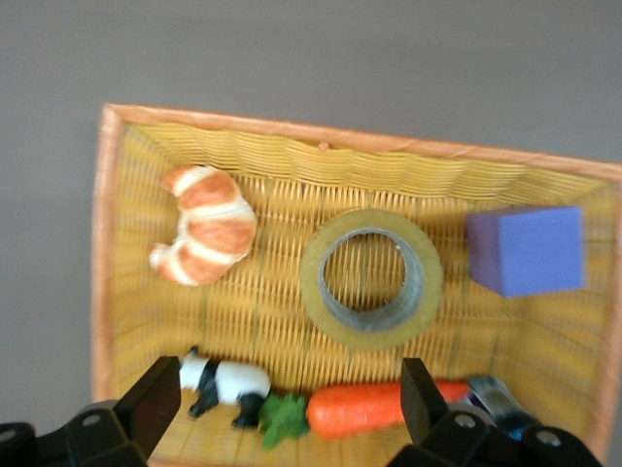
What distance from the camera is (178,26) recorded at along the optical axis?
0.32 metres

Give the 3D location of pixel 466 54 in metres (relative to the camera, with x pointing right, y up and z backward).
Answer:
(0.133, 0.158, -0.324)

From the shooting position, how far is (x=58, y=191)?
336mm

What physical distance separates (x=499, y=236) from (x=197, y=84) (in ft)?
0.91

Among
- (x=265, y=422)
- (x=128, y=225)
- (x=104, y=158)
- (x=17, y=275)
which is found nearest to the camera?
(x=104, y=158)

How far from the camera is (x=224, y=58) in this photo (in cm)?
32.5

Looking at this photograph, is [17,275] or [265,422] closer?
[265,422]

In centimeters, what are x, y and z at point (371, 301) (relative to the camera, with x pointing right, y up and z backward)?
(5.2, -5.8, -34.3)

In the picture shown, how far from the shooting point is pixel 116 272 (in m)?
0.29

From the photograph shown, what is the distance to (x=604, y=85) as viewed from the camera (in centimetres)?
32.6

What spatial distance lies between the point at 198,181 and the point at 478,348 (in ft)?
0.94

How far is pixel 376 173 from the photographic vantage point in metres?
0.30

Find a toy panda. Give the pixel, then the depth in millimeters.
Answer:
(222,381), 321 millimeters

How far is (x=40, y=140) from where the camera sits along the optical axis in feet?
1.09

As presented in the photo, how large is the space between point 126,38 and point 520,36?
0.34 m

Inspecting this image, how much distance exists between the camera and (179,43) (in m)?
0.32

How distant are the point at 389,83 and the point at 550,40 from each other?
14.4 cm

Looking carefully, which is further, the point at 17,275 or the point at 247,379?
the point at 17,275
